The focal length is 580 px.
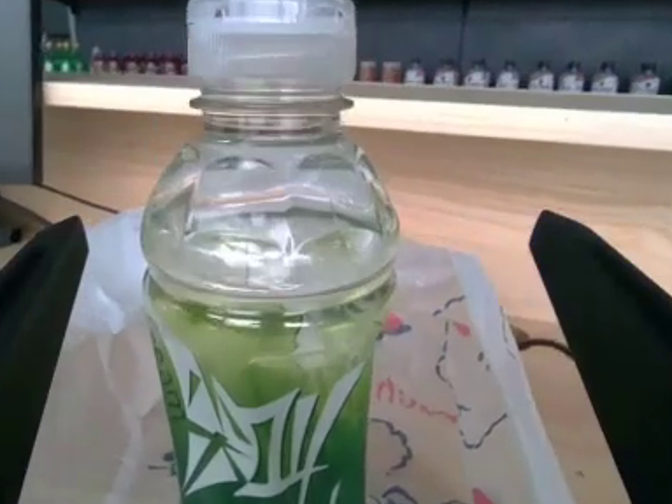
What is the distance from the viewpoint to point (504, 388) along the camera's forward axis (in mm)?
279

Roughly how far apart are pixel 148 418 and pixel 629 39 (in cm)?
204.0

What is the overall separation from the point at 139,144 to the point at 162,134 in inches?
1.30

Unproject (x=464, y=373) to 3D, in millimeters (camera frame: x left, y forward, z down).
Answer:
(-65, 304, 62)

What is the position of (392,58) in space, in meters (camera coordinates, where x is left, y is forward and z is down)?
(-0.195, 2.103, -0.692)

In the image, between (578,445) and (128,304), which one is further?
(578,445)

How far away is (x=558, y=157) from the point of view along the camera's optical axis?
0.475 metres

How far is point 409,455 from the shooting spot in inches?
12.90

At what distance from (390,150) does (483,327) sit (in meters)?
0.259

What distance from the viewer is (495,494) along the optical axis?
29.6 cm

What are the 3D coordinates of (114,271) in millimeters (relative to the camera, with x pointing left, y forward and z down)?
(92, 229, 8)

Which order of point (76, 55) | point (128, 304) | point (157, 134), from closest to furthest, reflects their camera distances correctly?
point (128, 304)
point (157, 134)
point (76, 55)

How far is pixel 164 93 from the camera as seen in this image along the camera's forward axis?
470 mm

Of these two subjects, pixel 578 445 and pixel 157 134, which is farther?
pixel 157 134

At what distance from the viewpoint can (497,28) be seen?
199.6cm

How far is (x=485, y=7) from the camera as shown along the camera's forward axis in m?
1.980

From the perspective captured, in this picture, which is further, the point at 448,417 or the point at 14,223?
the point at 14,223

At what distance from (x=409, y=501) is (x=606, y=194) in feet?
0.976

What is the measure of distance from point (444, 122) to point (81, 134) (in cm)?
40.4

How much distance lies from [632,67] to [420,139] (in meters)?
1.751

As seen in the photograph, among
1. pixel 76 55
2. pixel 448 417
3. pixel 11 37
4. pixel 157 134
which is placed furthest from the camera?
pixel 76 55

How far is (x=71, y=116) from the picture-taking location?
598mm

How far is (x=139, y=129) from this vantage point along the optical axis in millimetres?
584
